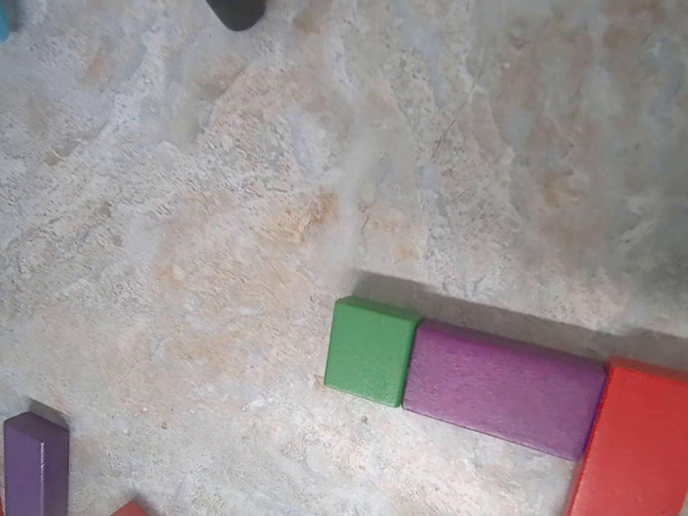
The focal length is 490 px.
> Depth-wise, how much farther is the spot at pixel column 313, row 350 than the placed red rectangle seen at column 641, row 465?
roughly 5.8 centimeters
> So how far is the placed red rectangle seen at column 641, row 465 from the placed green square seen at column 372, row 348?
roughly 9.2 centimeters
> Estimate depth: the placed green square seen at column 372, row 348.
roughly 17.2 centimeters
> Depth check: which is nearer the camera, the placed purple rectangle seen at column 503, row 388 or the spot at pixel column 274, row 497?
the placed purple rectangle seen at column 503, row 388
